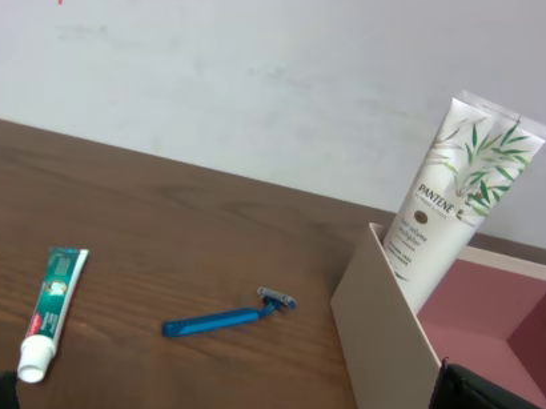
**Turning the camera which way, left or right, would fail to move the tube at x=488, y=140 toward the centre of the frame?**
left

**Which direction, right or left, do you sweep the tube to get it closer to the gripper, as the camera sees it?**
left

